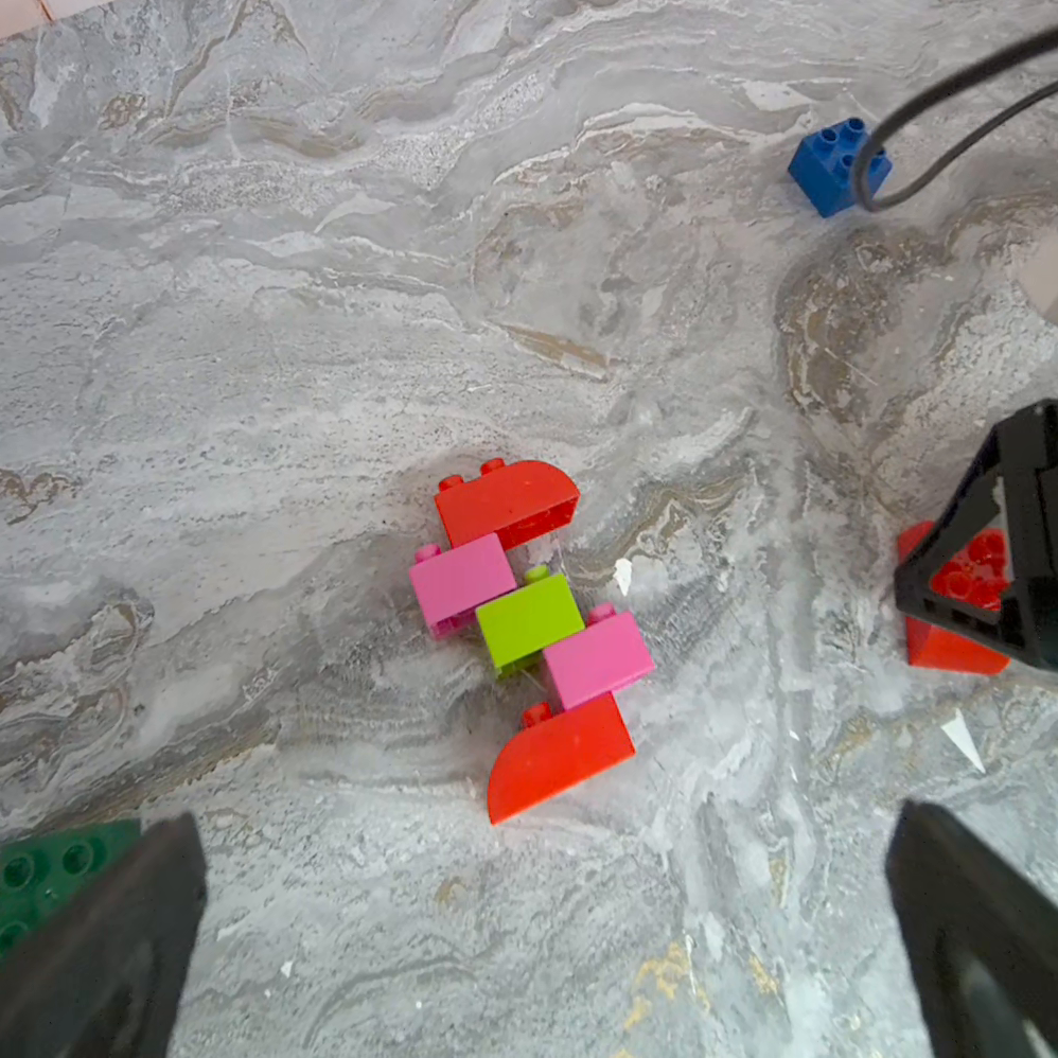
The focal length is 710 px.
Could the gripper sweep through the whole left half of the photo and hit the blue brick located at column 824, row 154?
No.
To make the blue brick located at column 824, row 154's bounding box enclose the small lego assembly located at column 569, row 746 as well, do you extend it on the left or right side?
Left.
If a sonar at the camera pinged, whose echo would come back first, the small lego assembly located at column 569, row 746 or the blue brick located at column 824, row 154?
The small lego assembly.
